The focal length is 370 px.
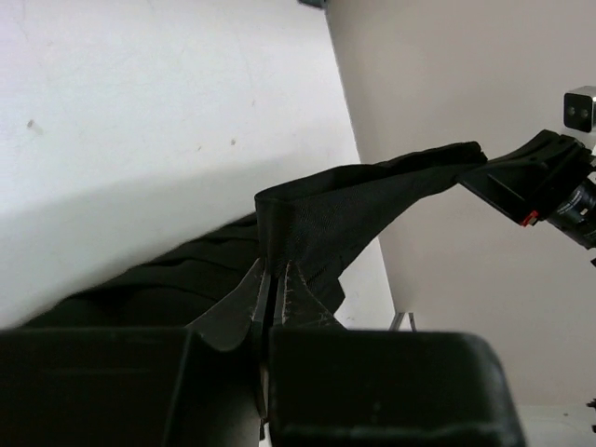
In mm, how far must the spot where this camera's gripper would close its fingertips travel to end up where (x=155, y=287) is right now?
154

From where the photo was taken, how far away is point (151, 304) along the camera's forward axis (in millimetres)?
256

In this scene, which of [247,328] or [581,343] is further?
[581,343]

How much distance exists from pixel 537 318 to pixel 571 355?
0.339 ft

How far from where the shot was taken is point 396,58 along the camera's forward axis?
740 millimetres

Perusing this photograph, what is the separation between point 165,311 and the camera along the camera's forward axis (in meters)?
0.256

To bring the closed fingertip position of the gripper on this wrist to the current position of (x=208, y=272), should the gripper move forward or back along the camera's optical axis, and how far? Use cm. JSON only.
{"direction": "forward", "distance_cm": 15.0}

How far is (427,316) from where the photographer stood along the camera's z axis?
0.919m

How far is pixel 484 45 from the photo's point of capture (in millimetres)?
663

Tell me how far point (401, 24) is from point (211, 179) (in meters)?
0.572

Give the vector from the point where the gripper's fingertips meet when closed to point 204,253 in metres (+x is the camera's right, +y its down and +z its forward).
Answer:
(-0.071, 0.007, 0.172)

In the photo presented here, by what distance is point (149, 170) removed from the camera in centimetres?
31.2

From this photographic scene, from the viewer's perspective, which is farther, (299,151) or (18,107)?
(299,151)

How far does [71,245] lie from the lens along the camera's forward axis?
251mm

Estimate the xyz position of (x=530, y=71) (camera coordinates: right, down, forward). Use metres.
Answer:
(0.428, -0.279, 0.646)

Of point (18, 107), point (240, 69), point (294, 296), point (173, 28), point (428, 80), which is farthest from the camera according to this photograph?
point (428, 80)

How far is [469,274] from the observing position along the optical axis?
0.830 metres

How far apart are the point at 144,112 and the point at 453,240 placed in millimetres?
719

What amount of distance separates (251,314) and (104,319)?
190mm

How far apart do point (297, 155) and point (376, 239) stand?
328mm

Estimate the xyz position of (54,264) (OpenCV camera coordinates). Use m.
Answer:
(-0.157, 0.025, 0.240)

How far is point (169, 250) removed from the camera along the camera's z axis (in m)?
0.320

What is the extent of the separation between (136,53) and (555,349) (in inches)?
37.61

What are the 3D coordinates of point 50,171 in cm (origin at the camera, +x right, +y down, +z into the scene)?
(-16.2, -3.7, 24.4)

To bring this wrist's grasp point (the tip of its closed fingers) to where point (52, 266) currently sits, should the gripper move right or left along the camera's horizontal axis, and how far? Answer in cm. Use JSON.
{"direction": "left", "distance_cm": 15.2}

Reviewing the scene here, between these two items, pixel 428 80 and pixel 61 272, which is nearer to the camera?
pixel 61 272

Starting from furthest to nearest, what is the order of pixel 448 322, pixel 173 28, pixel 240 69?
1. pixel 448 322
2. pixel 240 69
3. pixel 173 28
